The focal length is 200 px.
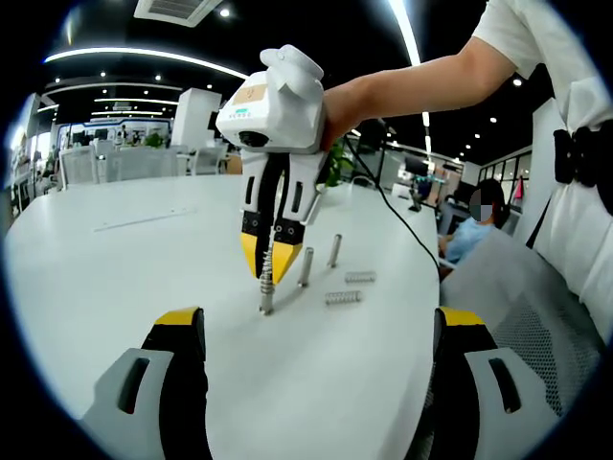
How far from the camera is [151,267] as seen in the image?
0.223 m

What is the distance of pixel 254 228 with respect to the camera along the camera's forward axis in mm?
184

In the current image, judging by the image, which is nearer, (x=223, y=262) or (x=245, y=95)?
(x=245, y=95)

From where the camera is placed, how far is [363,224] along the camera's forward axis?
2.154 feet

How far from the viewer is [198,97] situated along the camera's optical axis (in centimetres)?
425.6

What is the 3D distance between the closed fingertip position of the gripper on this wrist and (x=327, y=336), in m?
0.105

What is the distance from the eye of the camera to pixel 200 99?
4.328 metres

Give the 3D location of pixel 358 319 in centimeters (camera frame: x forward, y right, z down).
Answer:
(23.2, 5.6, 12.1)

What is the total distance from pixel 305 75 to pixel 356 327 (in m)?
0.252

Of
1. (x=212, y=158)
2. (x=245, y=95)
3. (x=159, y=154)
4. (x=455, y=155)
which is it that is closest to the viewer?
(x=245, y=95)

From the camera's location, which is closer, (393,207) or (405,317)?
(405,317)

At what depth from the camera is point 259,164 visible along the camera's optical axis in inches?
6.83

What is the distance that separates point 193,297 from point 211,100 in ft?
21.014

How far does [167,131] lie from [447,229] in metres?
7.154

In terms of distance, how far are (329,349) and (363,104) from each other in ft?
0.834

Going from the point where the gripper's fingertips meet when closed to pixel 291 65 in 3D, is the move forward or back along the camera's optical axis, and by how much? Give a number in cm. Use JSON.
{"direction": "back", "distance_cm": 2.1}

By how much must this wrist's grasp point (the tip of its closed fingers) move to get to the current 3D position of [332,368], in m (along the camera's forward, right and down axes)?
(0.041, 0.014, 0.079)

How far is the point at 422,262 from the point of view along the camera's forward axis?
443 millimetres

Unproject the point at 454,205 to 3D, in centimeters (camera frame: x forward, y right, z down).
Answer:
(259.4, 218.2, -28.5)

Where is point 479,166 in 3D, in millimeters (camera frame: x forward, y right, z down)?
(4334, 4903, -1710)

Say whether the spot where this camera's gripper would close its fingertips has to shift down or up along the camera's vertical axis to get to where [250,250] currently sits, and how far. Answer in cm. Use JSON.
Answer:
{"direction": "up", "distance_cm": 3.3}

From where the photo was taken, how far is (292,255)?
17.7 centimetres

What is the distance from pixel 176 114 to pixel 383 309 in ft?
22.044

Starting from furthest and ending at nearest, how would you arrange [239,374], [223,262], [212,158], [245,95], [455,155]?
[455,155], [212,158], [223,262], [239,374], [245,95]

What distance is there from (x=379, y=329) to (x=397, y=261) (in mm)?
234

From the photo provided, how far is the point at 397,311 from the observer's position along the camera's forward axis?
0.830ft
